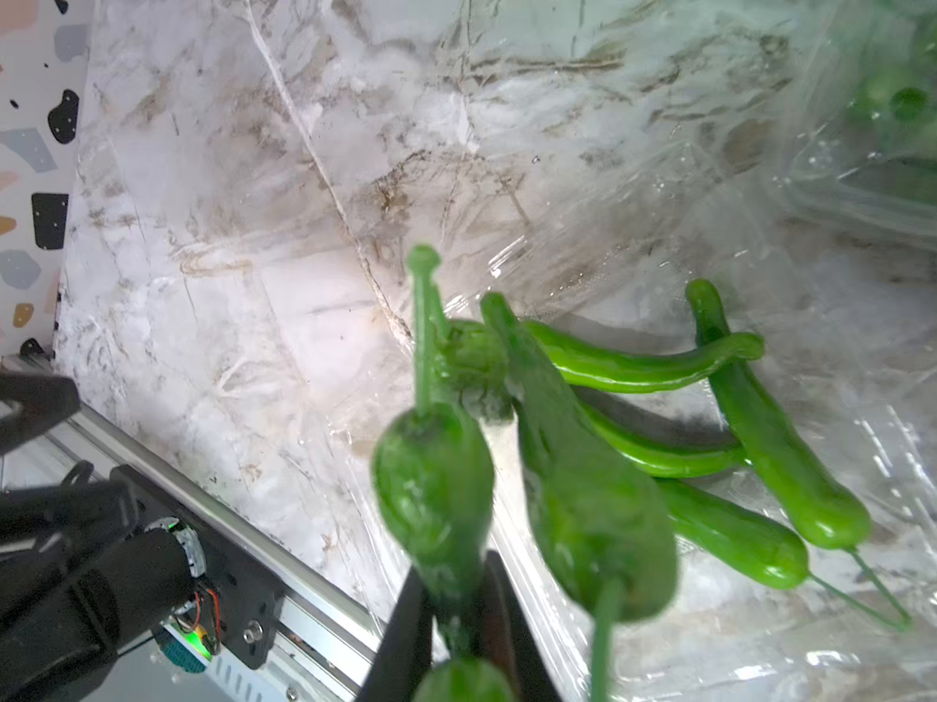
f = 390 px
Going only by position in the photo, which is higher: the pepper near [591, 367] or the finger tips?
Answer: The pepper near [591, 367] is higher in the photo.
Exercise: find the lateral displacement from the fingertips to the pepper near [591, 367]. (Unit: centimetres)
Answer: It's 6.0 cm right.
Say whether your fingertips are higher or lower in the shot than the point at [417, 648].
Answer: The fingertips are higher in the shot.
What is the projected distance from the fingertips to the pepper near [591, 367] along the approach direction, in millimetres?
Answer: About 97 mm, forward only.
